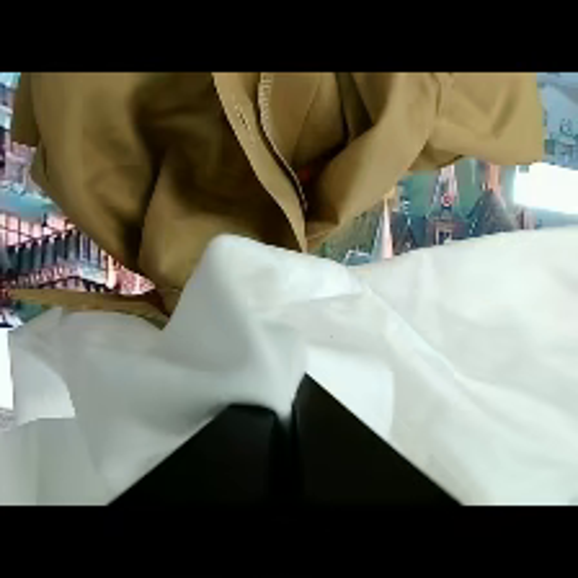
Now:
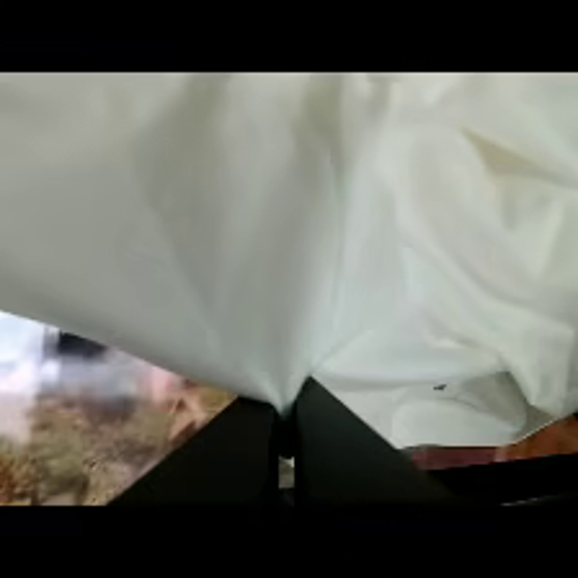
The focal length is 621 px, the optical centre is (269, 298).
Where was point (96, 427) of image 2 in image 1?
out of view
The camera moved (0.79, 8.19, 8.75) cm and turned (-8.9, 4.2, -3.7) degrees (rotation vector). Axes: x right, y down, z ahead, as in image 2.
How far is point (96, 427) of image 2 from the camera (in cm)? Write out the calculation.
Match in image 1: out of view, so can't triangulate
Depth ≈ 30.5 cm
